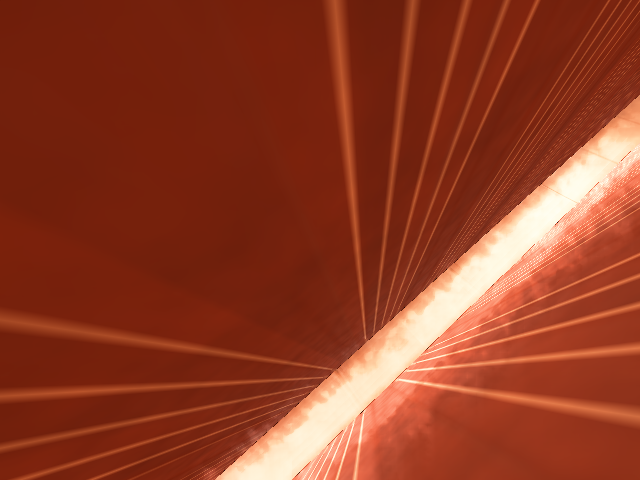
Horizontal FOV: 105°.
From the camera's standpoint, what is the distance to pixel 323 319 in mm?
655

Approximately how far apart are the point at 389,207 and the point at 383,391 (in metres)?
1.65

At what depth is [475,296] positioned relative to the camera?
184.6 cm

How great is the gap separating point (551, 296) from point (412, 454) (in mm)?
443

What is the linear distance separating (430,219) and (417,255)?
245 mm

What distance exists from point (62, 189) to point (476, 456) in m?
0.44

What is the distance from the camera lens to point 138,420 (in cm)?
37.6

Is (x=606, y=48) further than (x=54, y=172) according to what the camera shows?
Yes

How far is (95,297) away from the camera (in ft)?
0.63

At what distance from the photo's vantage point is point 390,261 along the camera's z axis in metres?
0.69

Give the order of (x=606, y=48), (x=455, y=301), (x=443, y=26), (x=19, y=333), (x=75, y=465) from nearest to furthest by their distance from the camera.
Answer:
(x=19, y=333) → (x=443, y=26) → (x=75, y=465) → (x=606, y=48) → (x=455, y=301)

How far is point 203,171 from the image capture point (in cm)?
17.9

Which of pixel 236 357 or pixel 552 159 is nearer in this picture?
pixel 236 357

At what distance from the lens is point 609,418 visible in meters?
0.19

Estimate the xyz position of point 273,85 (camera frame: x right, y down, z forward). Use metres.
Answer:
(-0.032, -0.107, 0.169)

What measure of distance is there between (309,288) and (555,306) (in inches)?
18.61

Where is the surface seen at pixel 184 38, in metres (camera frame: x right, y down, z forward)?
(-0.070, -0.104, 0.126)

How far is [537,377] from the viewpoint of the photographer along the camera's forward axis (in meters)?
0.31

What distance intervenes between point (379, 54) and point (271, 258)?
0.772 ft

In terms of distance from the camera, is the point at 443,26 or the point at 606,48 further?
the point at 606,48

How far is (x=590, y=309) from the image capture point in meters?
0.35

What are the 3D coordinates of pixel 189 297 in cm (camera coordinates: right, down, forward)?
(-13.9, 6.1, 26.1)

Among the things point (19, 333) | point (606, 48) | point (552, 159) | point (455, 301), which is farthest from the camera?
point (455, 301)
